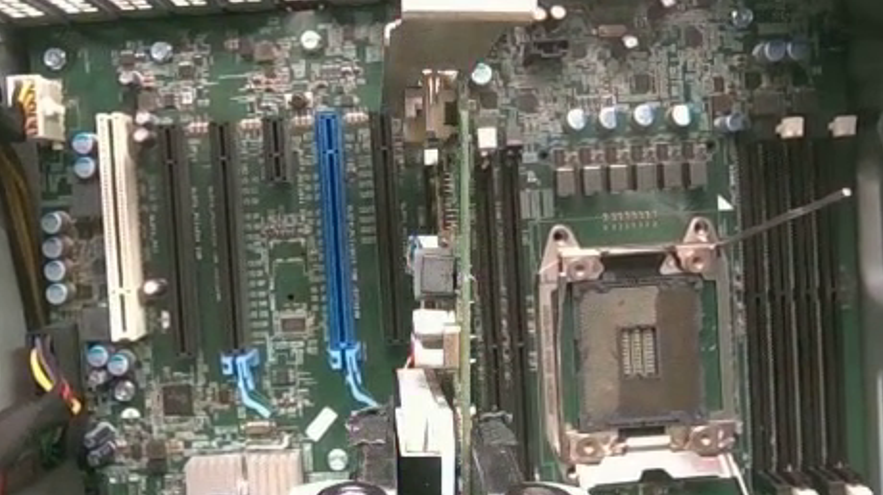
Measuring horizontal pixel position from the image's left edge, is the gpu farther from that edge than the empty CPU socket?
No

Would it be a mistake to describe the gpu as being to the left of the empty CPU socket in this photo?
No

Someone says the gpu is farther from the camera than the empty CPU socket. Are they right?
No

